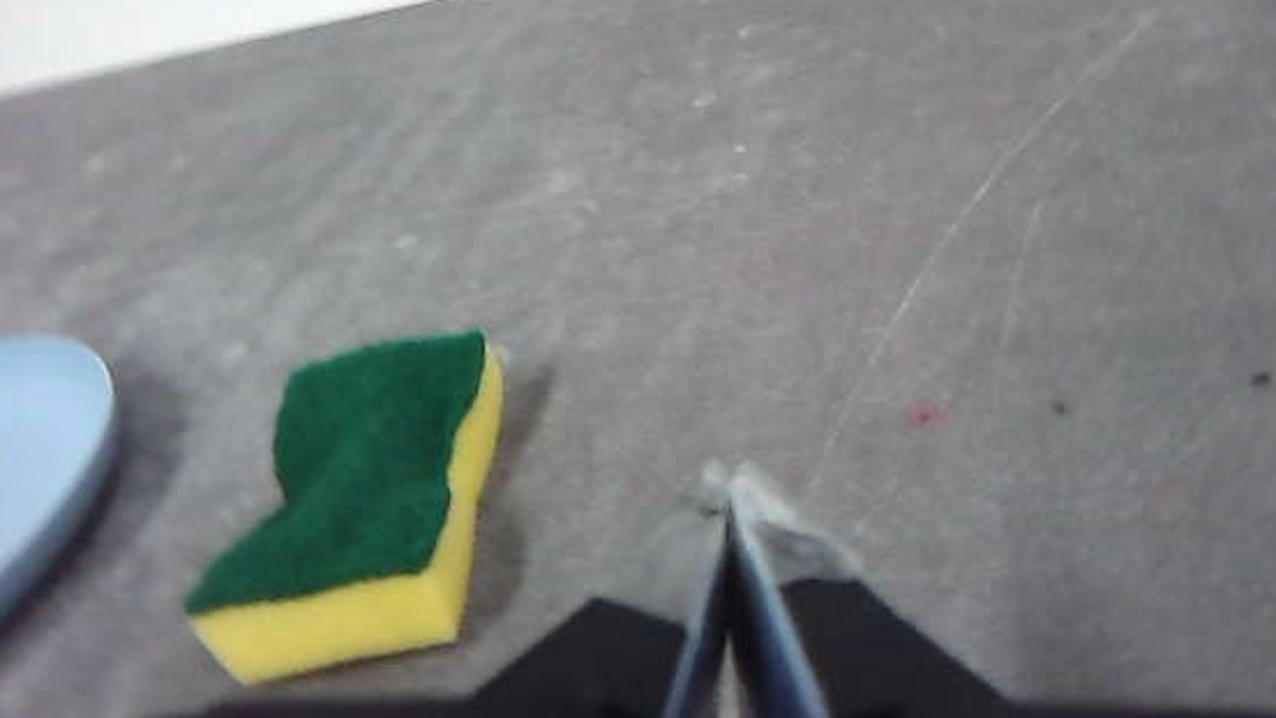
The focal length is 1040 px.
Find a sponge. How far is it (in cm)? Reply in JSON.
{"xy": [372, 499], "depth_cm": 28.2}
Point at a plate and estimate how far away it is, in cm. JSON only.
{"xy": [26, 465], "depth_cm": 38.1}
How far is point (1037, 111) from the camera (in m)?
0.430
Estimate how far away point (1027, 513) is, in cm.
26.5
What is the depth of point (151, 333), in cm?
45.9
